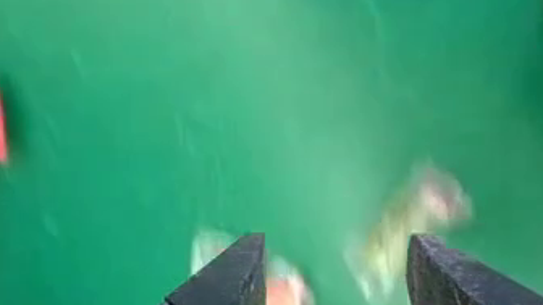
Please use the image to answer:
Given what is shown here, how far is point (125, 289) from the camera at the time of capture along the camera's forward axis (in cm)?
34.5

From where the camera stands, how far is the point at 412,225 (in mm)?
277

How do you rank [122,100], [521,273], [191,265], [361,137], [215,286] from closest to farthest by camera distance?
[215,286], [521,273], [361,137], [191,265], [122,100]

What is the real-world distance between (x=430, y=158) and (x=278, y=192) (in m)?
0.09

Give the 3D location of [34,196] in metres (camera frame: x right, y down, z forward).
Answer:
(-0.166, 0.031, 0.379)

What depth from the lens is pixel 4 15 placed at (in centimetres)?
40.3

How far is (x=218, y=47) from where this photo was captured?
0.33 metres

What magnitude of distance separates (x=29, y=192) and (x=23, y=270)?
5.5cm

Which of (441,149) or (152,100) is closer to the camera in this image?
(441,149)

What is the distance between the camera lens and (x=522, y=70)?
26.7 centimetres

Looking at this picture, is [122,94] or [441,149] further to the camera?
[122,94]

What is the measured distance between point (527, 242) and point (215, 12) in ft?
0.74

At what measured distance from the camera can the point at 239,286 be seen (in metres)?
0.08

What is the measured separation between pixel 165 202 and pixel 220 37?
4.31 inches

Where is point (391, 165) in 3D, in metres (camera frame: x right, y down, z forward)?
(0.067, 0.007, 0.288)

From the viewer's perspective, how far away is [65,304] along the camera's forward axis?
362 mm

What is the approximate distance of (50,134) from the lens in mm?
378

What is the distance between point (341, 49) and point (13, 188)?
0.26 metres

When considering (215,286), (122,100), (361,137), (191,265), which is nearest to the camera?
(215,286)

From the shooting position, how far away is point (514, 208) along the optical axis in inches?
10.33

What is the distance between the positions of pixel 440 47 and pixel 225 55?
0.424 feet

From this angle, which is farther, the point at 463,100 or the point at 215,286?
the point at 463,100

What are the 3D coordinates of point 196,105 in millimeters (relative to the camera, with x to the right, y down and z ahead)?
(-47, -29, 336)
